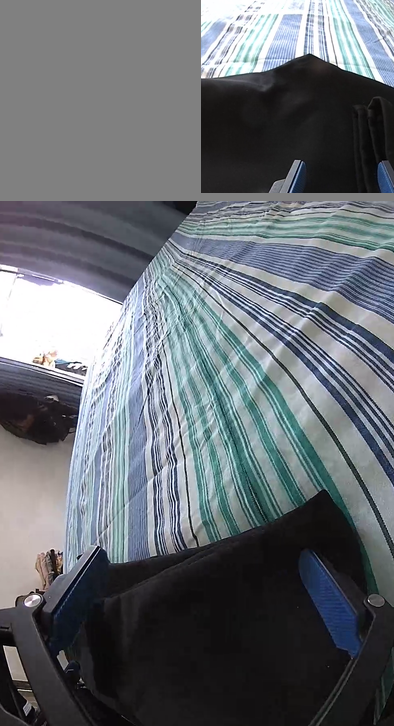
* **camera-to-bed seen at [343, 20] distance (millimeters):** 491
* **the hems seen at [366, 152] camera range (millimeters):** 169
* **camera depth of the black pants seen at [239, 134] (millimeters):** 187
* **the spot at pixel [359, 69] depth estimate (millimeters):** 313
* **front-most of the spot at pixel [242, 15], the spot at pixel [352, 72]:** spot at pixel [352, 72]
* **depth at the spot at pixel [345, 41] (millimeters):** 393
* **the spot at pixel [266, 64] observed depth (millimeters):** 312
